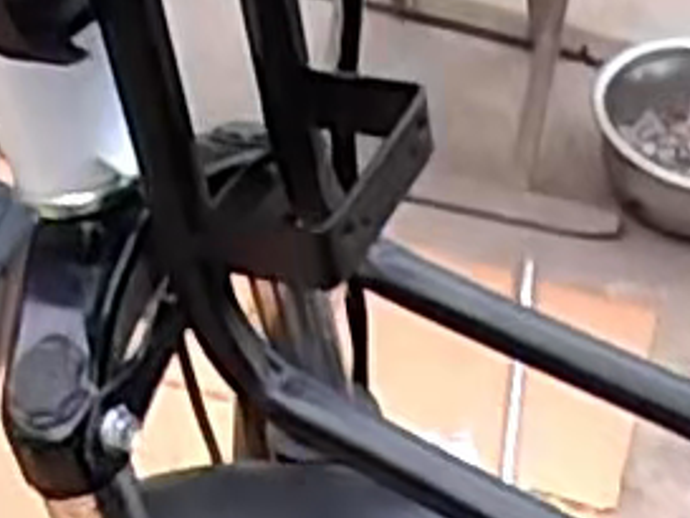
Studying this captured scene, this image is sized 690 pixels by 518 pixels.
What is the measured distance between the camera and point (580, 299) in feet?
3.60

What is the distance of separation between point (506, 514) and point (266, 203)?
0.12m

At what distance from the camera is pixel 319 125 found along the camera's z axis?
439 mm

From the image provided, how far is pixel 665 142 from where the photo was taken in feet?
3.96

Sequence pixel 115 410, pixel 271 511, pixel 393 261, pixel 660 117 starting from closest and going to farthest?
pixel 115 410 < pixel 393 261 < pixel 271 511 < pixel 660 117

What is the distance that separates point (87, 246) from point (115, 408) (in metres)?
0.06

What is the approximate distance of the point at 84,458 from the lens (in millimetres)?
415

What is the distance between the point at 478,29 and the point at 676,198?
0.912 ft

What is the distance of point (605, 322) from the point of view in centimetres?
110.1

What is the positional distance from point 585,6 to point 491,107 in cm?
14.1

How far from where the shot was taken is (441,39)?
135.7cm

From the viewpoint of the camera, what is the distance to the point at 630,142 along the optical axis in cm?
119.4

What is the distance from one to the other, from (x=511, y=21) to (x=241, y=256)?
959 millimetres

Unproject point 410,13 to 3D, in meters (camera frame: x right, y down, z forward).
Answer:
(0.054, -0.204, 1.323)

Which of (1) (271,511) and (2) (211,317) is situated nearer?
(2) (211,317)

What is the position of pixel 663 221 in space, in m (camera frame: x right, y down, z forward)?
(0.236, -0.028, 1.181)

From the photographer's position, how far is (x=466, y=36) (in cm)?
134.7

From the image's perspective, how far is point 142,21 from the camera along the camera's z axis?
37.0cm

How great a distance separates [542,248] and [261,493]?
0.65m

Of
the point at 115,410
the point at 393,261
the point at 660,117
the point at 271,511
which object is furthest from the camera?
the point at 660,117

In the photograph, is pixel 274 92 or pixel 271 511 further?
pixel 271 511

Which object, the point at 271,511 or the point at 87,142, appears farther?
the point at 271,511

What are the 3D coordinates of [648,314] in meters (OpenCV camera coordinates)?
(0.209, 0.038, 1.095)
